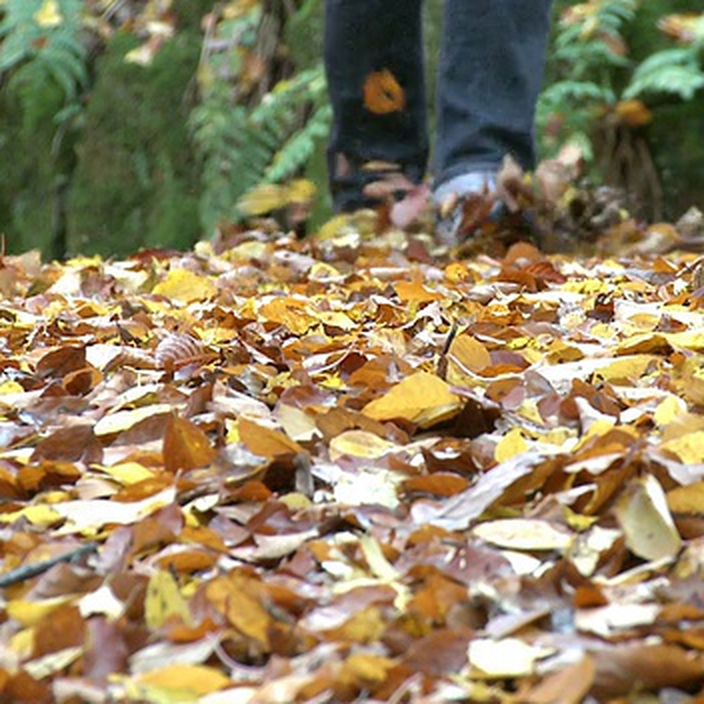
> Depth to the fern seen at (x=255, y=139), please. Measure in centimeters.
It's roughly 329 centimeters from the lens.
